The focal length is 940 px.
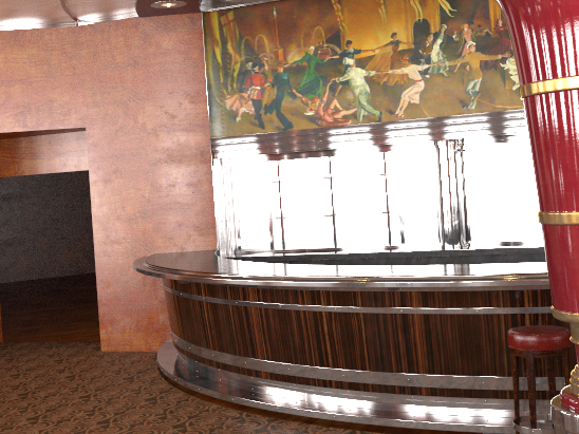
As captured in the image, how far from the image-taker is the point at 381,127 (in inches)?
361

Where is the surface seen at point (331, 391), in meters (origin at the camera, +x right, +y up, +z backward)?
(0.29, -1.24, -6.70)

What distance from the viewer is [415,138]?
909 cm

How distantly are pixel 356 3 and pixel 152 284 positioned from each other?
357cm

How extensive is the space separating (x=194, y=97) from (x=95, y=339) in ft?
11.3

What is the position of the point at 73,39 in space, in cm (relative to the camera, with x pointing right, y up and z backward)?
(-235, 193, -1001)

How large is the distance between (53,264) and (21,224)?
118 cm

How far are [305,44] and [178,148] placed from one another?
171 centimetres

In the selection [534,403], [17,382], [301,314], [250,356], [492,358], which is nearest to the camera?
[534,403]

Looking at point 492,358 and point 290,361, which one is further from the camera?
point 290,361

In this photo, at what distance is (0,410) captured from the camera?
750 cm

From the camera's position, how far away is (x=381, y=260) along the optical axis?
9050 millimetres

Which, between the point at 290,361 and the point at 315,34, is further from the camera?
the point at 315,34

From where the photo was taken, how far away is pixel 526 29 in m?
1.65

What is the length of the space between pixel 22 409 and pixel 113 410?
0.81 m

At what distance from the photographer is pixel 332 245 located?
9681mm

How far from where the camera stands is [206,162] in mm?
9803

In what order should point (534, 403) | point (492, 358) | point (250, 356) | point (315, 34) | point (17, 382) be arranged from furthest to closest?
1. point (315, 34)
2. point (17, 382)
3. point (250, 356)
4. point (492, 358)
5. point (534, 403)

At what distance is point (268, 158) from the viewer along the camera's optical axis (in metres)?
9.85

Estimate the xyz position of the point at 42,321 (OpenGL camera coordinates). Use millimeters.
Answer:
(-3548, -1507, -13271)

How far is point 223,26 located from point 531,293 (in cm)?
502

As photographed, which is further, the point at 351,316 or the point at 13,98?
the point at 13,98

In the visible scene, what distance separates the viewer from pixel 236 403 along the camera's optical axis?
7531mm
